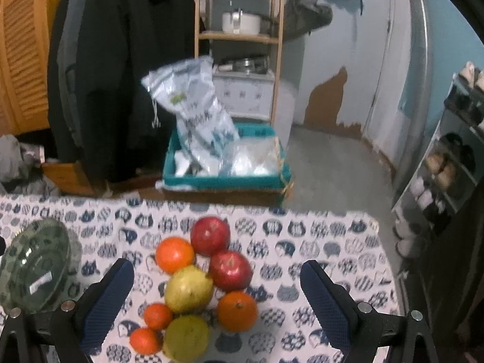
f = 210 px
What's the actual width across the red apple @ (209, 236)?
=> My estimate is 6.5 cm.
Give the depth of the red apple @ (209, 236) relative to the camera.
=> Depth: 34.0 cm.
